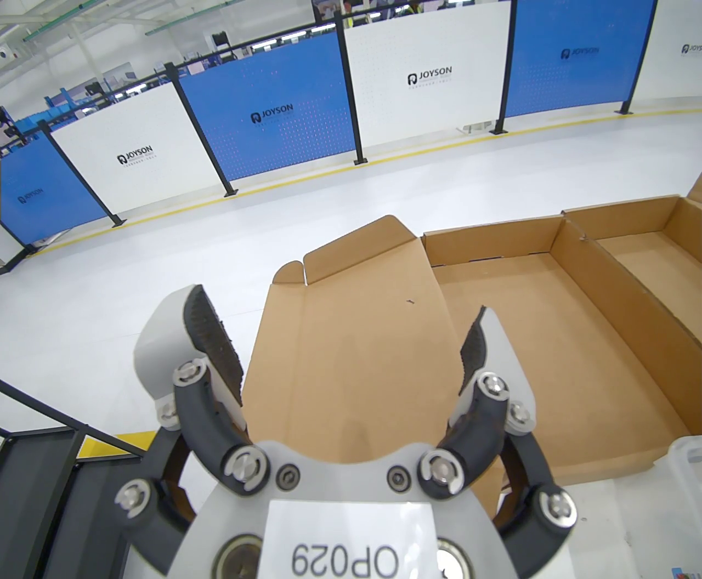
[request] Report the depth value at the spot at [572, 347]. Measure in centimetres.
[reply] 30.0 centimetres
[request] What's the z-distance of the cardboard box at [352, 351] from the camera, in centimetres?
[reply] 32.1 centimetres
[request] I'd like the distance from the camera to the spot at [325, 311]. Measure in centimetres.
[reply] 39.1 centimetres
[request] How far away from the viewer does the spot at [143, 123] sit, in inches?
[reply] 92.7 inches
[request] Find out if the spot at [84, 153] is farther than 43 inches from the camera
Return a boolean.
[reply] true
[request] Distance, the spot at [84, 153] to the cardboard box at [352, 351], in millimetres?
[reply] 3657 millimetres
